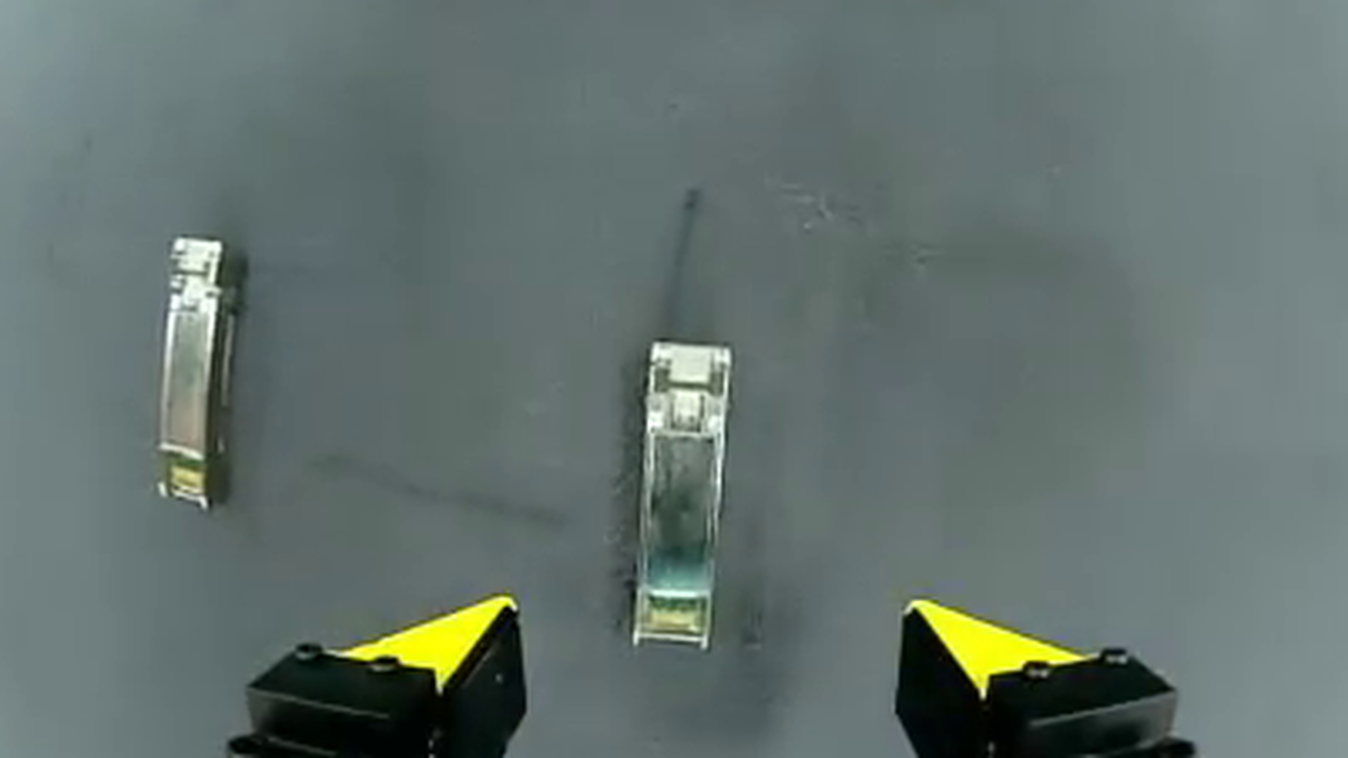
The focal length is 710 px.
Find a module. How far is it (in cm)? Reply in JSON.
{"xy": [675, 498], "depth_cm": 13.2}
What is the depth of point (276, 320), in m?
0.130
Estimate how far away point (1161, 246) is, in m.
0.148
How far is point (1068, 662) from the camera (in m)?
0.081
